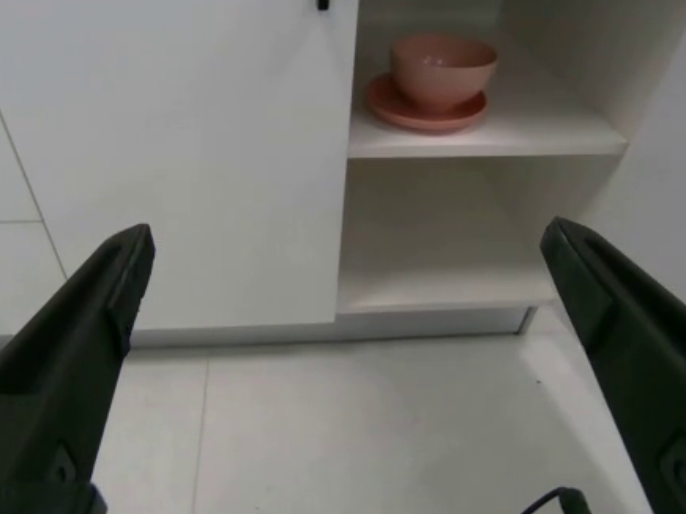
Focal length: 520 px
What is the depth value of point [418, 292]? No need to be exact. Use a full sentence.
The distance between the lens and point [418, 292] is 85 centimeters.

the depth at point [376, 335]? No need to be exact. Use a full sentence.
The distance between the camera and point [376, 335] comes out to 90 centimeters.

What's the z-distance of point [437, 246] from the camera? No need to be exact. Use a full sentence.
The depth at point [437, 246] is 93 centimeters.

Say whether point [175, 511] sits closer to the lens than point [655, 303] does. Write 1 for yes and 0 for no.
0

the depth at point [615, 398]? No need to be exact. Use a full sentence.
Point [615, 398] appears at a camera distance of 11 centimeters.

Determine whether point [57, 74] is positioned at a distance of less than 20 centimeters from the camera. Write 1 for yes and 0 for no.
0

